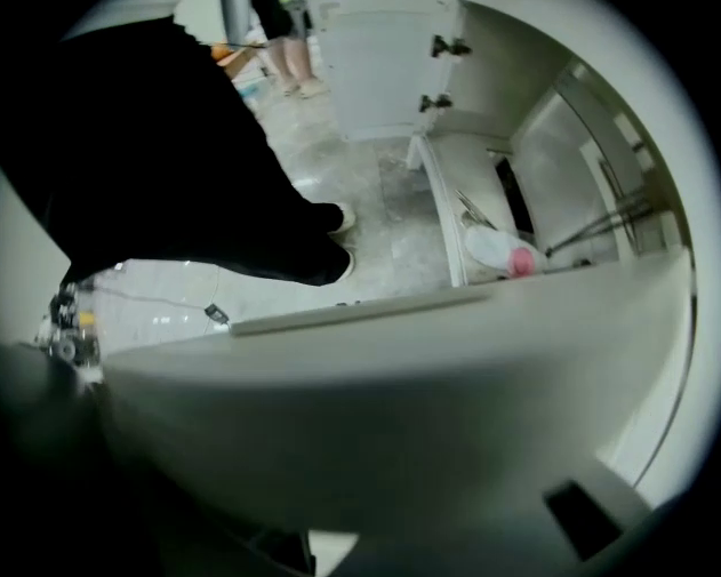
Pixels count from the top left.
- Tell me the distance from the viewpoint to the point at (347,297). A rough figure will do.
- 669 mm
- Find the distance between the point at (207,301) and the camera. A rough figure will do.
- 751 mm
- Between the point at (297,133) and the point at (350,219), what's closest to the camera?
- The point at (350,219)
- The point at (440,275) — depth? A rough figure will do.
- 641 mm
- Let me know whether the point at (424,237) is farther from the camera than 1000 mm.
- No
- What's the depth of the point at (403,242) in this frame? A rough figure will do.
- 663 mm
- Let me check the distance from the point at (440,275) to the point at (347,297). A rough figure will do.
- 373 mm
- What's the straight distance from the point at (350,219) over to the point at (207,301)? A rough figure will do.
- 868 mm
